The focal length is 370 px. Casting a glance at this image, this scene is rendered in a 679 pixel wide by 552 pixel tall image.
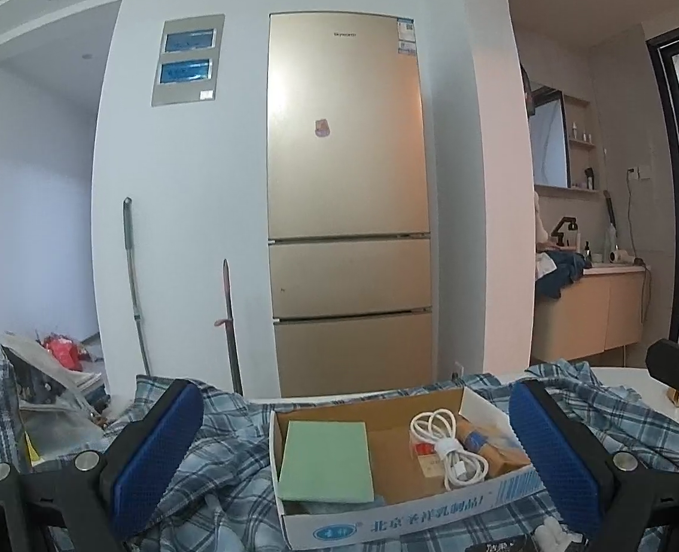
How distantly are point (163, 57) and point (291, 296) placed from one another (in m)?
1.411

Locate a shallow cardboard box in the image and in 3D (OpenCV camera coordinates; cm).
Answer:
[394, 515], at (3.8, 17.4, 22.4)

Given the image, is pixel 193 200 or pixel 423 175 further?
pixel 193 200

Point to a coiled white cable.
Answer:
[448,446]

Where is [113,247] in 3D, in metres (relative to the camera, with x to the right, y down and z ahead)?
(-1.084, -0.132, 1.517)

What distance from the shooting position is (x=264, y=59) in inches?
60.18

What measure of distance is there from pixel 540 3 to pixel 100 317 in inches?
114.16

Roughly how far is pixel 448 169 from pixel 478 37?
2.061ft

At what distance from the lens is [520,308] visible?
133.5cm

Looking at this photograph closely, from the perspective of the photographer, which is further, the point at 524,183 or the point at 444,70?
the point at 444,70

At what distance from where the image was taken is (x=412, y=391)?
0.524 meters

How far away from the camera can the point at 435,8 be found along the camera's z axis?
57.31 inches

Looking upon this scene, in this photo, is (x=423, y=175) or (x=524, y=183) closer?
(x=423, y=175)

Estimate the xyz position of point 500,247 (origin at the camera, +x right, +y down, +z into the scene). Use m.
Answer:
(0.609, -0.107, 1.299)

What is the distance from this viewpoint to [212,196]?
1563 mm

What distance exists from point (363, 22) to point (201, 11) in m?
1.006

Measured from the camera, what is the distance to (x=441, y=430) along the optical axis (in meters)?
0.323

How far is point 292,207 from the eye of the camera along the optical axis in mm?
1115

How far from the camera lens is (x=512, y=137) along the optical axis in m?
1.265
